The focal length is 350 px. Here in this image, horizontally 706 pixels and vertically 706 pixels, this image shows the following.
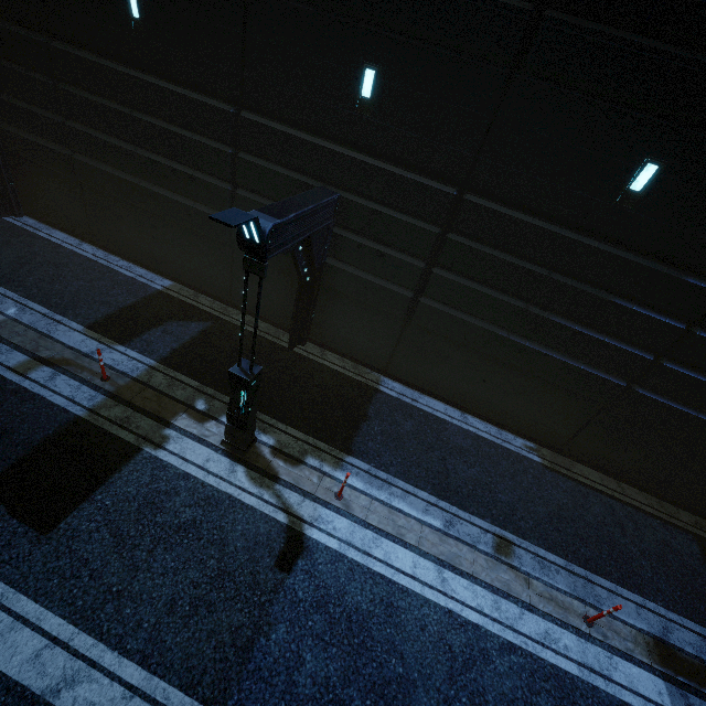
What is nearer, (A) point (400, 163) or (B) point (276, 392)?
(A) point (400, 163)

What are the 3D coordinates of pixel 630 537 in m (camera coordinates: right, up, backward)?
(7.30, -4.86, -9.29)

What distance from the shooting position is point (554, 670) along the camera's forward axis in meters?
6.53

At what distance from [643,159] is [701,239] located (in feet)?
6.93

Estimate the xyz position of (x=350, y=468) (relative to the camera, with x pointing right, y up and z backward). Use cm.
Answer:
(-7, -284, -870)

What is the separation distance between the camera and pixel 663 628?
766 cm

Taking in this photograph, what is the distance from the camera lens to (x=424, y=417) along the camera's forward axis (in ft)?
35.2

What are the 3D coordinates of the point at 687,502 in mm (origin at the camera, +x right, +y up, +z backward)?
(10018, -4473, -10562)

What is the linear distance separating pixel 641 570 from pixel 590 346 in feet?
18.3

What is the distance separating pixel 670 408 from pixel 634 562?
12.9 feet

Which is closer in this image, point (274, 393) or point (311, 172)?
point (311, 172)

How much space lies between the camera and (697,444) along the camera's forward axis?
9539 millimetres

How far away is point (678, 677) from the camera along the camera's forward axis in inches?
274

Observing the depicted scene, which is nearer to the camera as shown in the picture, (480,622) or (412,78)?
(480,622)

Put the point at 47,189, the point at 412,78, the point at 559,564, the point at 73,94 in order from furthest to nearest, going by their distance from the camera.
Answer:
the point at 47,189 > the point at 73,94 > the point at 559,564 > the point at 412,78

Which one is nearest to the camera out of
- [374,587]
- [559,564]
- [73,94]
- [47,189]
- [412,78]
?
[374,587]

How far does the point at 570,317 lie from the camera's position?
880 centimetres

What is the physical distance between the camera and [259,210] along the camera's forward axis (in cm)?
673

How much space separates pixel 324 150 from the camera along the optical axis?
8.65 metres

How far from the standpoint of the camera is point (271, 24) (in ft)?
25.8

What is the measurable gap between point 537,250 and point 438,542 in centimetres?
700

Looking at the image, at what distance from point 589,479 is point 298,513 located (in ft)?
28.8

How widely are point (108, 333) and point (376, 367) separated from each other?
8.06 metres
